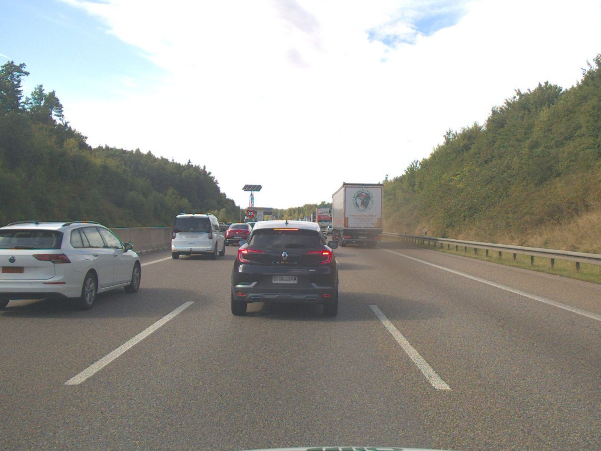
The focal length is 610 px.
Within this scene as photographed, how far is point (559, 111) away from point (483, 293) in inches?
1800

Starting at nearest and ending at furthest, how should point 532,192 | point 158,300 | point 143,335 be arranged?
point 143,335 → point 158,300 → point 532,192

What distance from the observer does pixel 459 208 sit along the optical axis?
51.3m

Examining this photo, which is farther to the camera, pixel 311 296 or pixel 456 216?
pixel 456 216

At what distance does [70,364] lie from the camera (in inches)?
259

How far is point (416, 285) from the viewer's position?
604 inches

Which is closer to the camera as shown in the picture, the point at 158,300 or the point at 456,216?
the point at 158,300

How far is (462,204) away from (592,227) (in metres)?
26.2

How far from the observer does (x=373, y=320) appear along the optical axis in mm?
9832

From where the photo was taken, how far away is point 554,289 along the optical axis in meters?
14.7

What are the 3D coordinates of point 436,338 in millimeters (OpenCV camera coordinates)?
(1868, 1480, 8266)

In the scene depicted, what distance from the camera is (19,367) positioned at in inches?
255

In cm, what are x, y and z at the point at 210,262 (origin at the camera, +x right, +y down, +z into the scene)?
(-352, 137, 2379)

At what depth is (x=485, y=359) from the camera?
6.92 m

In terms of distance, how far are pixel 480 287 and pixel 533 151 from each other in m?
38.2

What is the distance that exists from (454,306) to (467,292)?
264 cm

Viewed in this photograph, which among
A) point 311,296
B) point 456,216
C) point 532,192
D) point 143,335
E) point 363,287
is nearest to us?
point 143,335

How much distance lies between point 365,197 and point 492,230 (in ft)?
28.3

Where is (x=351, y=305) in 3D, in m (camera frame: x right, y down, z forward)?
(0.97, 1.46, 11.60)

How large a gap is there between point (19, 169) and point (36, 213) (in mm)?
15244

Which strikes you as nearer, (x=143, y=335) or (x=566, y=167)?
(x=143, y=335)

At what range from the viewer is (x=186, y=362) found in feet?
22.4

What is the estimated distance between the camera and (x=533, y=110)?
193ft
